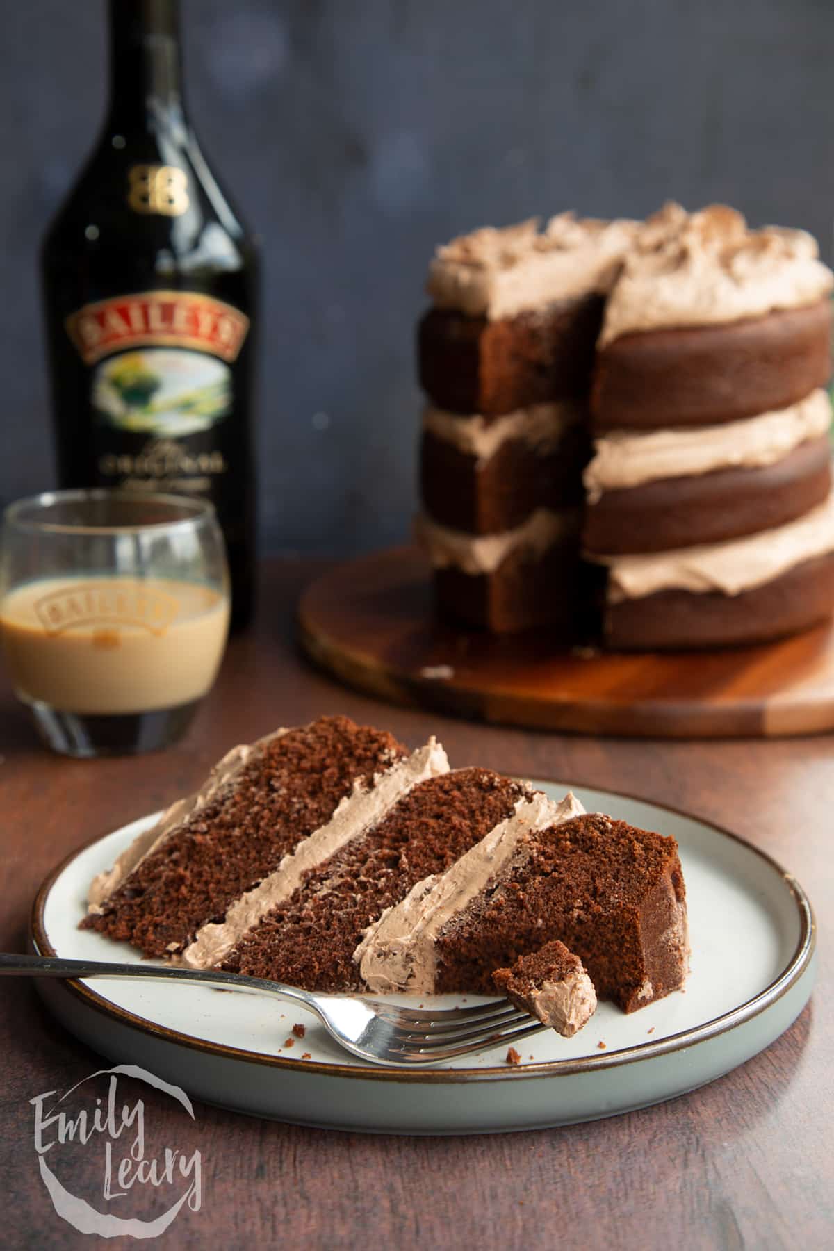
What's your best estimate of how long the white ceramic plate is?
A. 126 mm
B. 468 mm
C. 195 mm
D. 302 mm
C. 195 mm

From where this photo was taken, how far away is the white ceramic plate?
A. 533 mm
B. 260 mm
A. 533 mm

